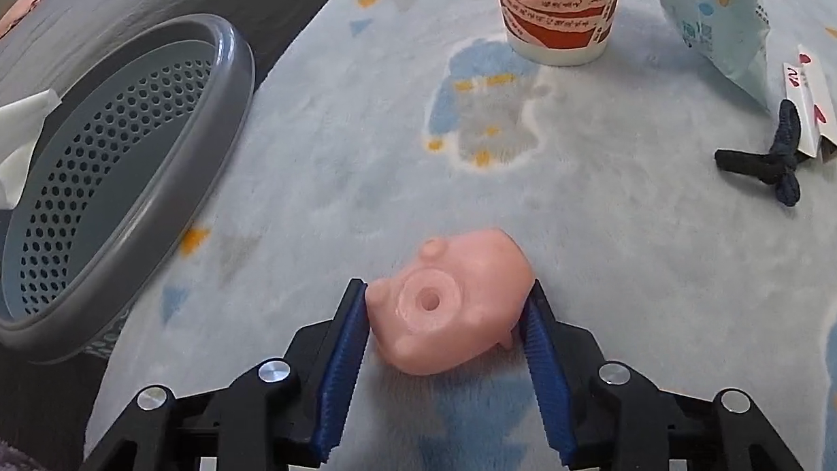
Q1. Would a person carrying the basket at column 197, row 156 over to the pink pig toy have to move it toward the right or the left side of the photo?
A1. right

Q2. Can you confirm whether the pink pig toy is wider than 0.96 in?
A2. yes

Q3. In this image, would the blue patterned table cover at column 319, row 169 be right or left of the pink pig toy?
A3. left

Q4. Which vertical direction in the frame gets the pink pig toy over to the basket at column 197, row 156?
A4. up

